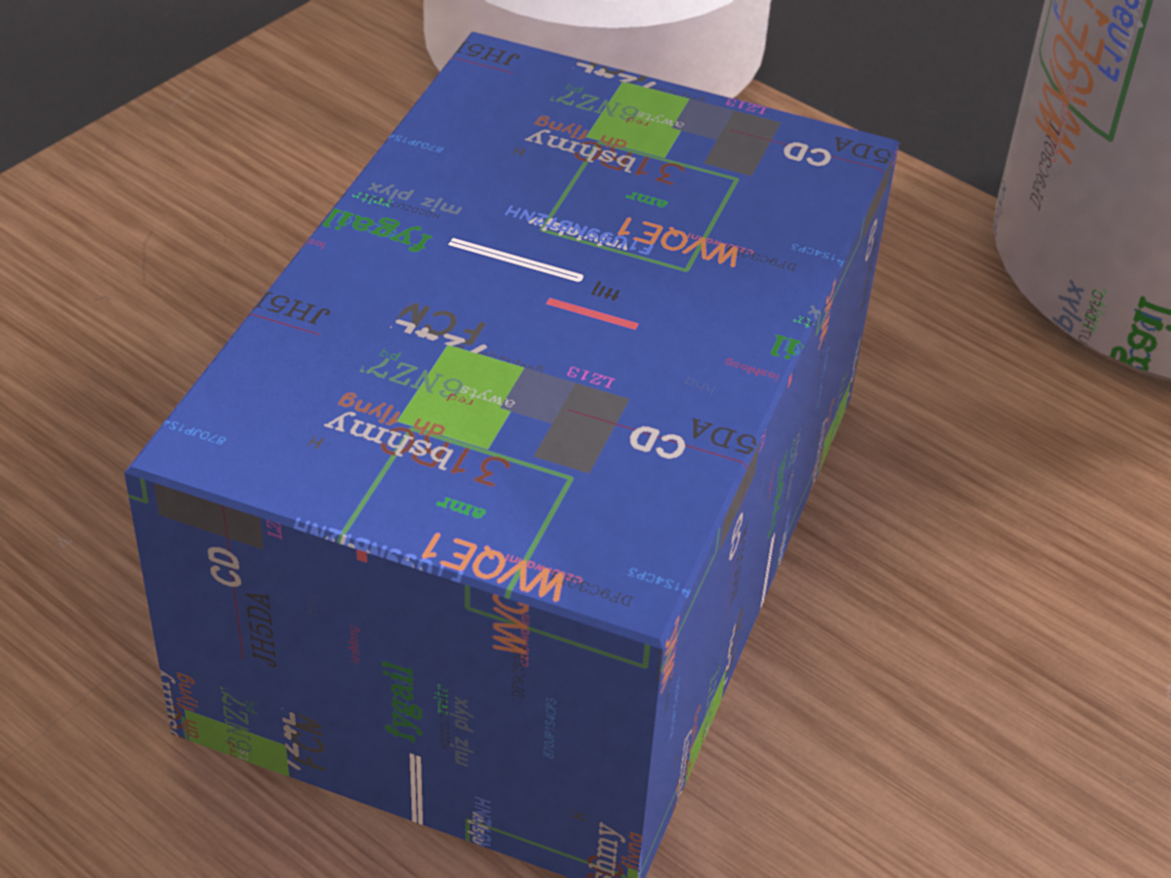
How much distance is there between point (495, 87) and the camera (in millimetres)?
338

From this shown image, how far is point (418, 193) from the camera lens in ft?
1.037

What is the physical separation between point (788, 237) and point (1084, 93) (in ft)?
0.258

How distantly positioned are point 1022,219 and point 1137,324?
32mm

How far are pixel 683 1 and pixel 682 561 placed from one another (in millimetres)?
185

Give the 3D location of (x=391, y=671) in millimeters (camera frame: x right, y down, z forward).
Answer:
(-28, 33, 279)

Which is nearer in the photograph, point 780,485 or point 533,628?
point 533,628

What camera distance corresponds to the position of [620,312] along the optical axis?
298mm

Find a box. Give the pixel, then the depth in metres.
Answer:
[515, 454], 0.275 metres

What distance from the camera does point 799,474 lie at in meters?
0.335

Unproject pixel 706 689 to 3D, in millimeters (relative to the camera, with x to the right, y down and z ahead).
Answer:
(19, 39, 302)

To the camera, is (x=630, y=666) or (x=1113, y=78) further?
(x=1113, y=78)

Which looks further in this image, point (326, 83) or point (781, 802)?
point (326, 83)

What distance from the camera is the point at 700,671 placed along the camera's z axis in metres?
0.290

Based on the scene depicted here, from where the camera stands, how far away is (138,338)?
381 millimetres

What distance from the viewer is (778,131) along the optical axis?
1.090ft

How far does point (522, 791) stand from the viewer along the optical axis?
0.287 metres

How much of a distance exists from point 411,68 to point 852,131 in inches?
5.79
